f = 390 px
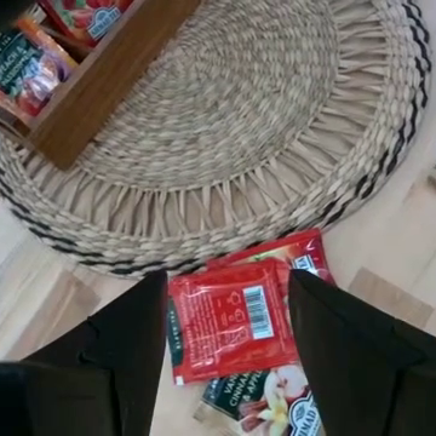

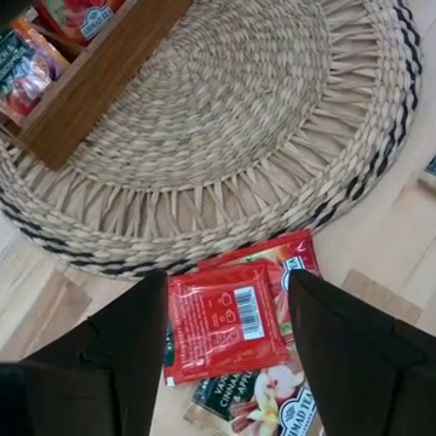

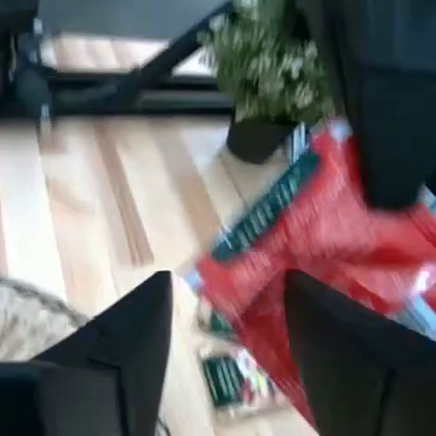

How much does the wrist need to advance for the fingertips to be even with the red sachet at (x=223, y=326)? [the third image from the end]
Approx. 4.2 in

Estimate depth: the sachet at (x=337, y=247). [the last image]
Approx. 4.2 in

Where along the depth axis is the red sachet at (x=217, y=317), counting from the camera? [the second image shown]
Approx. 9.5 in

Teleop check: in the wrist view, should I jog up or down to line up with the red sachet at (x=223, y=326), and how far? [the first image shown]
3.4 in down

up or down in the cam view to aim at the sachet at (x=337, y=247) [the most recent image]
Up

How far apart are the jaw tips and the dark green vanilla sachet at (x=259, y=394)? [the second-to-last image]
Approx. 5.8 in

